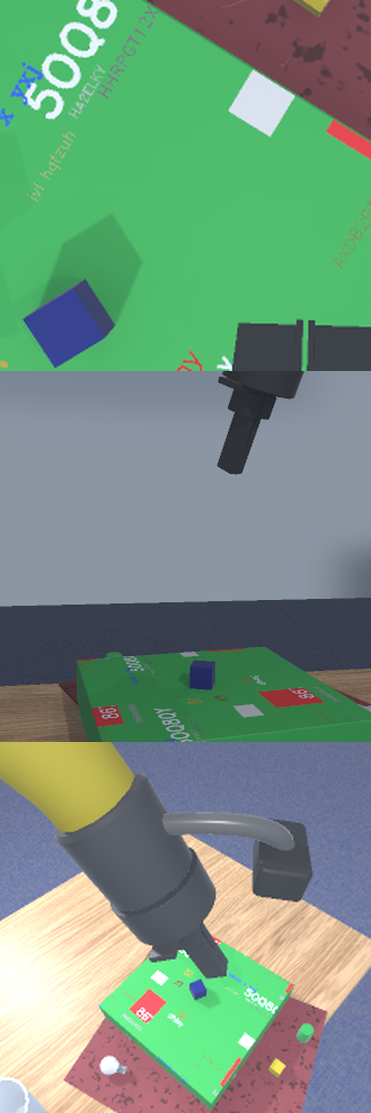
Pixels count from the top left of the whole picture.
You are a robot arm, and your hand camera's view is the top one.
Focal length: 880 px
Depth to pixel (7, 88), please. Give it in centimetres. 34.8 cm.
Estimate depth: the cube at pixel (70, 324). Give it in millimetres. 329 mm.
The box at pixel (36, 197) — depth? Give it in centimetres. 35.0 cm.
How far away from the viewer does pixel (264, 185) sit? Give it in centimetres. 34.1 cm.
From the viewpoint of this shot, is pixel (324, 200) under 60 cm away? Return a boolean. True
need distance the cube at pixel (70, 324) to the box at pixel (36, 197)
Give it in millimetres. 53 mm.
